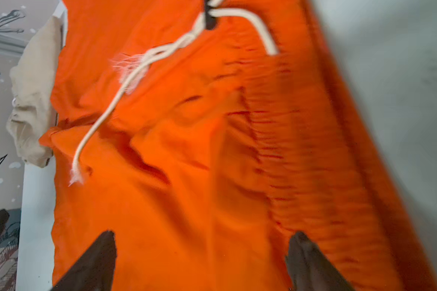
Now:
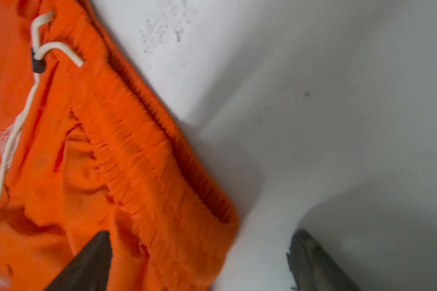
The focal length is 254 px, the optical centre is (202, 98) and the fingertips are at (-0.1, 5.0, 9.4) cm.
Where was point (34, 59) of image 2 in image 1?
[207, 12]
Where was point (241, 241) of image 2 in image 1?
out of view
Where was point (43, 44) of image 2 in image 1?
[230, 5]
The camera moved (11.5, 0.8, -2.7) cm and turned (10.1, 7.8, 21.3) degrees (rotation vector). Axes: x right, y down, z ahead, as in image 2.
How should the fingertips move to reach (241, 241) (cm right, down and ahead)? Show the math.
In image 1: out of view, so can't triangulate
Depth ~ 11.4 cm
Right of the camera ~ 1.7 cm
Down from the camera ~ 6.0 cm
Offset = (right, down, depth) - fingertips = (1.7, 6.0, 11.4) - (-0.1, 5.0, 9.4) = (1.8, 1.0, 2.0) cm
Between the fingers? maybe
